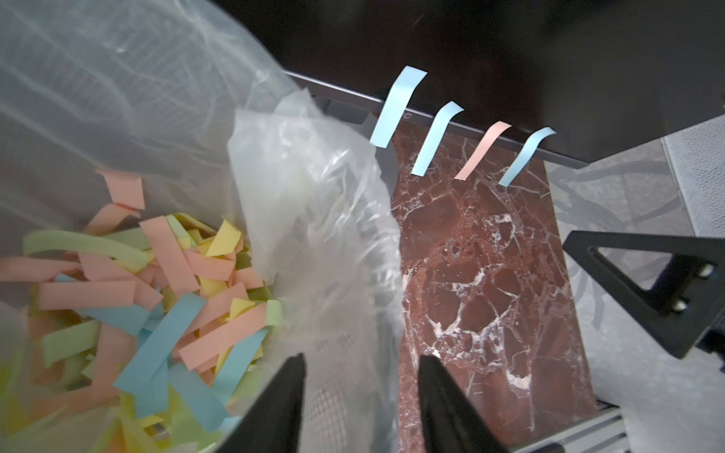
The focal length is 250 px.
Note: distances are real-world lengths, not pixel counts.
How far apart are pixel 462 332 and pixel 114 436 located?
432 mm

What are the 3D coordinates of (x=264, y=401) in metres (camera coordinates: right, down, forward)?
(-0.027, 0.046, 0.070)

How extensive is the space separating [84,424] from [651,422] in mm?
876

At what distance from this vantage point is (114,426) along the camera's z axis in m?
0.179

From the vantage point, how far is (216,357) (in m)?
0.218

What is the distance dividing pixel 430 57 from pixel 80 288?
1.047 feet

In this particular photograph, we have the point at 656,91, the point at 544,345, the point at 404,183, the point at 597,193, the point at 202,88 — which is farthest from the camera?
the point at 597,193

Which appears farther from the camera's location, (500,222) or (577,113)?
(500,222)

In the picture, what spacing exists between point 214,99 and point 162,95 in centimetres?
2.1

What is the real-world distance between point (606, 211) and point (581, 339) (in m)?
0.279

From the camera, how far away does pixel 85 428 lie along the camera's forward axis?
0.565 feet

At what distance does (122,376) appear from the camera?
0.183m

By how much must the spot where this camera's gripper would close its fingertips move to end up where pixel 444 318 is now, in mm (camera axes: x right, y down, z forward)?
(140, 96, 329)

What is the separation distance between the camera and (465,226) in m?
0.491

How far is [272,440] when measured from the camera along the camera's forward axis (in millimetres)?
63

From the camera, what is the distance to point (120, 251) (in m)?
0.217

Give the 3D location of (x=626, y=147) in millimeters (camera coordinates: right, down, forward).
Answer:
(335, -92, 319)

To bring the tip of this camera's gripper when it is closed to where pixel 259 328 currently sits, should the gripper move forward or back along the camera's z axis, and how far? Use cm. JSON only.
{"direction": "forward", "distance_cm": 13.1}

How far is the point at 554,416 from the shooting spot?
18.54 inches

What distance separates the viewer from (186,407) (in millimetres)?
200

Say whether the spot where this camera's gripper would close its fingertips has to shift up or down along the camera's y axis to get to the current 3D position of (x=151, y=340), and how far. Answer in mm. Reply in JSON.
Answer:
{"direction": "down", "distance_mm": 34}

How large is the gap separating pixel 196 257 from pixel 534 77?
1.075ft

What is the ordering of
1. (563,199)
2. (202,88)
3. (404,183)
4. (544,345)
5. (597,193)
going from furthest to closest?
(563,199) > (597,193) > (544,345) > (404,183) > (202,88)

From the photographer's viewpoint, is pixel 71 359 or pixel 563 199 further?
pixel 563 199

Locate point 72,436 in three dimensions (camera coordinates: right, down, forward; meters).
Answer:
(-0.191, 0.131, 0.167)

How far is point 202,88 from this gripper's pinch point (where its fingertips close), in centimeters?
12.1
